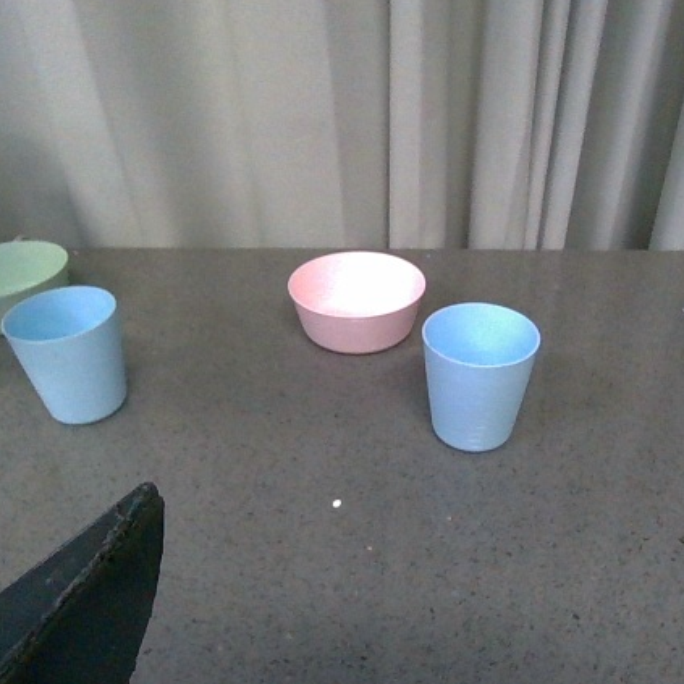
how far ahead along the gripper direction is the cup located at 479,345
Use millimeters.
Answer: Still 328 millimeters.
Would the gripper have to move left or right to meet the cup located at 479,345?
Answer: Pretty sure it's right.
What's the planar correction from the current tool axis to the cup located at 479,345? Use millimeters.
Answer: Move the gripper 66 millimeters to the right and 157 millimeters down.
